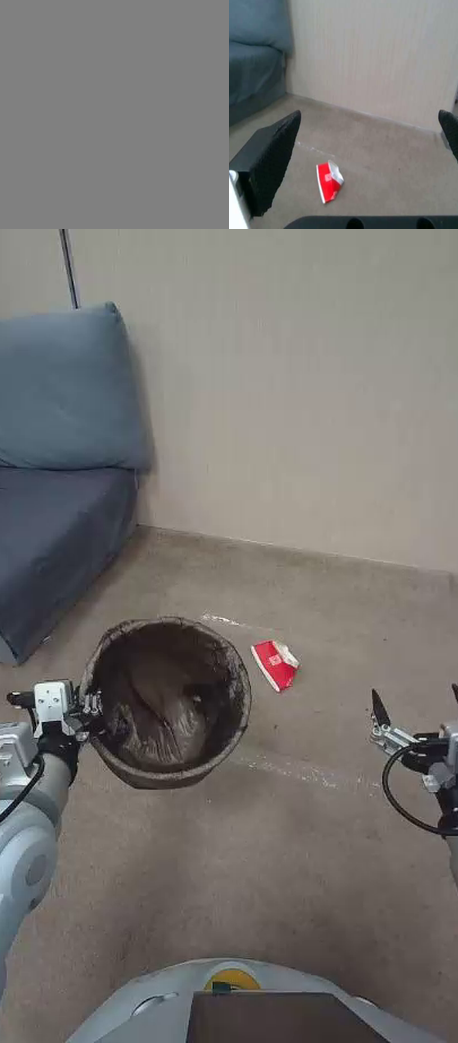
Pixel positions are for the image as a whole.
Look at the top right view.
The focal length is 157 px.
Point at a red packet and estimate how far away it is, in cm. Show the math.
Pixel: (329, 181)
Edge pixels: (318, 184), (343, 178)
Size in the image = √((343 - 318)² + (184 - 178)²) = 26 px
True size ≈ 10.3 cm
Depth = focal length · true size / size in the image = 157 · 10.3 / 26 = 62.2 cm
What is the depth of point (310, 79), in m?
1.207
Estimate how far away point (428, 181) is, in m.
0.740
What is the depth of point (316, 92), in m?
1.231
